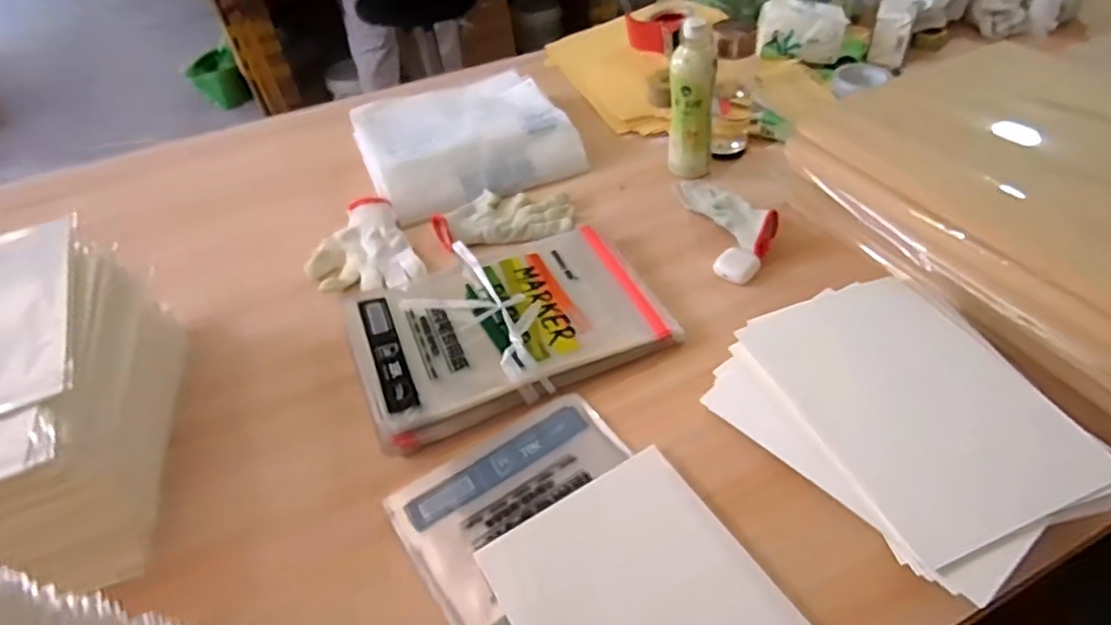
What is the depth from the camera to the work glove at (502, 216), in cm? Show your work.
Opposite edges: (431, 223), (574, 210)
Real size across the view: about 20.0 cm
Apparent size = sqrt((574 - 431)^2 + (223 - 210)^2) = 144 px
Focal length: about 650 px
Depth = focal length * real size / apparent size = 650 * 20.0 / 144 = 90.3 cm
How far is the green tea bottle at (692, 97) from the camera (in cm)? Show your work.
Opposite edges: (694, 15), (690, 180)
Real size across the view: about 23.0 cm
Apparent size = sqrt((694 - 690)^2 + (180 - 15)^2) = 165 px
Depth = focal length * real size / apparent size = 650 * 23.0 / 165 = 90.6 cm
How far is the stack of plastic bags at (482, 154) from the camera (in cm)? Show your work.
Opposite edges: (369, 175), (569, 118)
Real size across the view: about 32.9 cm
Apparent size = sqrt((569 - 369)^2 + (175 - 118)^2) = 208 px
Depth = focal length * real size / apparent size = 650 * 32.9 / 208 = 102.8 cm
